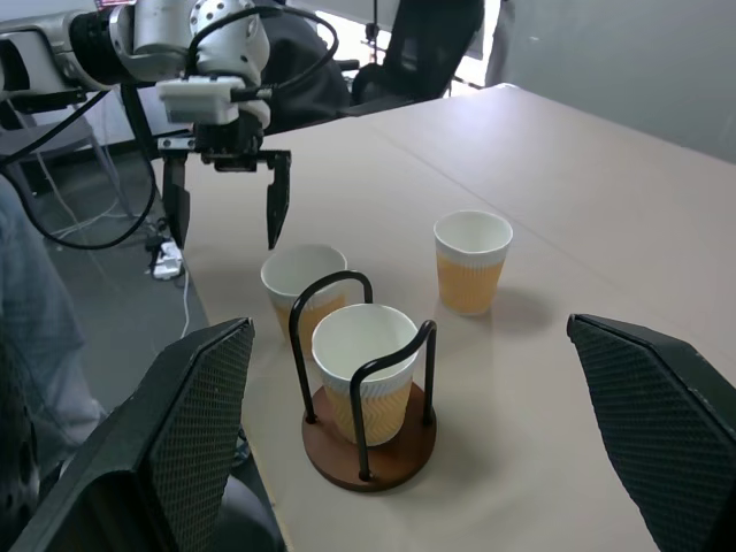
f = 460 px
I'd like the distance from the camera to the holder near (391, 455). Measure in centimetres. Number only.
32.7
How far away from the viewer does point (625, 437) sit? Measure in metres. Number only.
0.082
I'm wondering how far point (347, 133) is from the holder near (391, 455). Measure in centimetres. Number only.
60.3
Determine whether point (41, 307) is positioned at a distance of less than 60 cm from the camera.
nope
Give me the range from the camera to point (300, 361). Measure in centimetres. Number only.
31.1
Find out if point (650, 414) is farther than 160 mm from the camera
nope
